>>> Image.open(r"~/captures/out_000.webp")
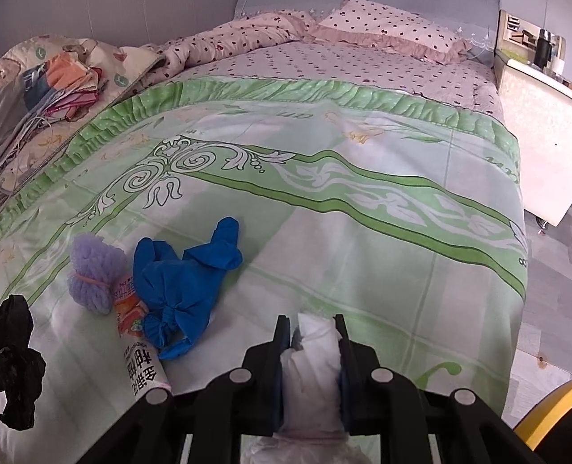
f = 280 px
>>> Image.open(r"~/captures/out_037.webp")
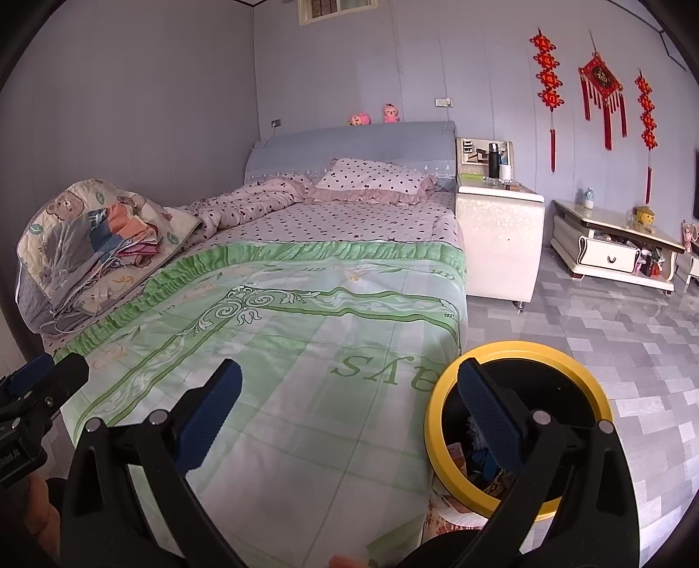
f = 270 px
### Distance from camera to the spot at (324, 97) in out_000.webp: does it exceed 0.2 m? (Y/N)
Y

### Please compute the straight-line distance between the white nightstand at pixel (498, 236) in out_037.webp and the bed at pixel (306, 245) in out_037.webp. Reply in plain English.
It's about 0.894 m.

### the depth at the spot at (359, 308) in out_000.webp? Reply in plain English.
About 0.186 m.

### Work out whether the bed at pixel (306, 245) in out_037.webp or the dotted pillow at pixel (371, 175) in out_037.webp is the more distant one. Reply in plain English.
Looks like the dotted pillow.

